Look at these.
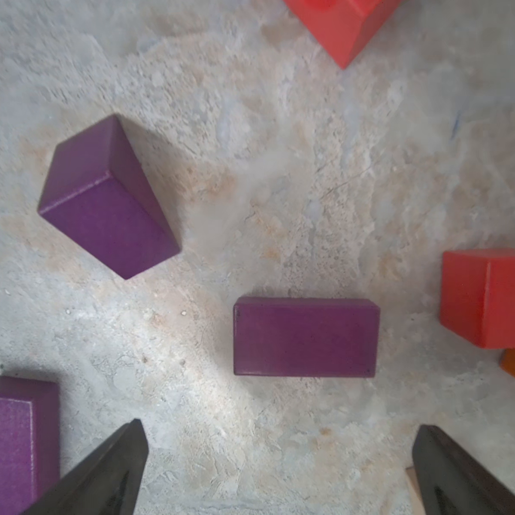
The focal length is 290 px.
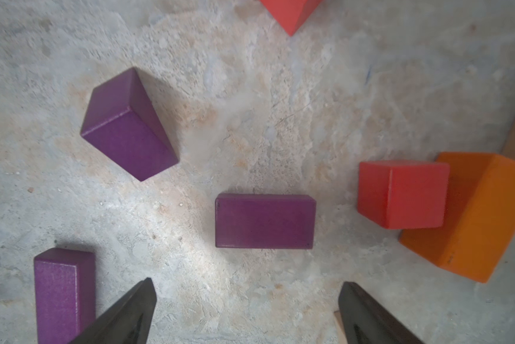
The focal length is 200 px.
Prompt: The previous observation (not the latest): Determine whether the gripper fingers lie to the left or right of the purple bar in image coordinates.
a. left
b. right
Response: b

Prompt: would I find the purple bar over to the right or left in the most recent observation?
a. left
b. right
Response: a

